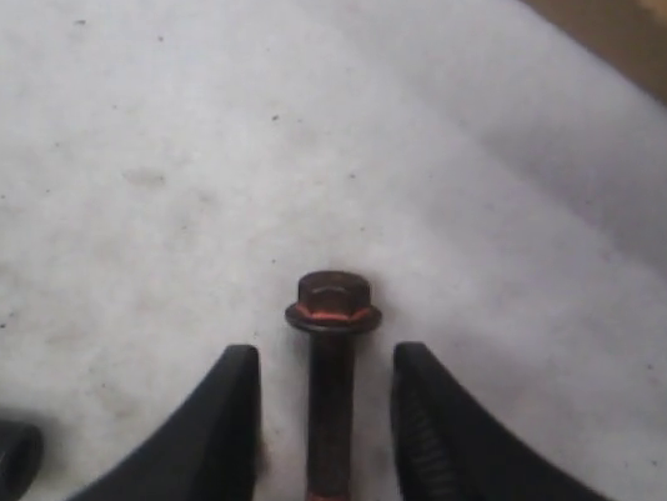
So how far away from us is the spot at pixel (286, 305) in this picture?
Around 14.0cm.

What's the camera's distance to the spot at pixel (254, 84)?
Around 13.4cm.

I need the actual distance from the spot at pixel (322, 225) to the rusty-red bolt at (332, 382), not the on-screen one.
Around 3.5cm.

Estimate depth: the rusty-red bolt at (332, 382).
Around 12.2cm.

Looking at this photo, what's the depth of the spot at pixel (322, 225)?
Around 13.7cm.

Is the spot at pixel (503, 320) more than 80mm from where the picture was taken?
Yep.

